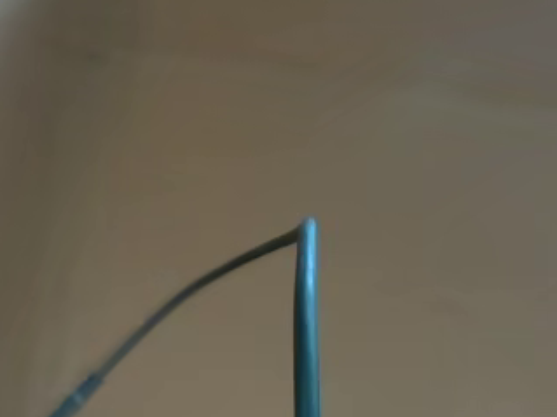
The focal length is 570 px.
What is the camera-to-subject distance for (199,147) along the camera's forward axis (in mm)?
461

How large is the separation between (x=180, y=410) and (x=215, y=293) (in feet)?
0.37

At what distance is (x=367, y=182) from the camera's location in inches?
15.58

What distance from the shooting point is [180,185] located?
0.47 meters

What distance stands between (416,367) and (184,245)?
0.21m

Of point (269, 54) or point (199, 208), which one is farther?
point (199, 208)

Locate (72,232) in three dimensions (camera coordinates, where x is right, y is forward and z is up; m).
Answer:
(-0.189, 0.529, -0.024)

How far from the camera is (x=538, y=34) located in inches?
13.76

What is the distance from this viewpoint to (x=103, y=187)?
1.674 ft

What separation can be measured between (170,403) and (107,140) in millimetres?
236

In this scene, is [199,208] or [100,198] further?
[100,198]

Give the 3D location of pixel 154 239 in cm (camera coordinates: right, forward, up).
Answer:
(-10.5, 48.6, -2.8)

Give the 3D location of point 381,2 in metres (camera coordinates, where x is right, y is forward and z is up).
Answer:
(0.070, 0.391, 0.139)

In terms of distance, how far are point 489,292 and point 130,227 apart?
302mm

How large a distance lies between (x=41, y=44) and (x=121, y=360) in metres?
0.30

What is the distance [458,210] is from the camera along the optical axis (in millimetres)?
367

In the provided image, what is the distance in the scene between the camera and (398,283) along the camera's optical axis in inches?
15.20

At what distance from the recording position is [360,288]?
0.40 meters

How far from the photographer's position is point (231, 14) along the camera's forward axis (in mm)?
445

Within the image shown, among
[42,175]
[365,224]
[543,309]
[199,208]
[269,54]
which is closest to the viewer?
[543,309]

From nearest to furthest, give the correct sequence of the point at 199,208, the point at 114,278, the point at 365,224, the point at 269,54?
the point at 365,224 → the point at 269,54 → the point at 199,208 → the point at 114,278

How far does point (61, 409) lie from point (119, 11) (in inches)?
14.68

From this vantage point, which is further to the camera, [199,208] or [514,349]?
[199,208]
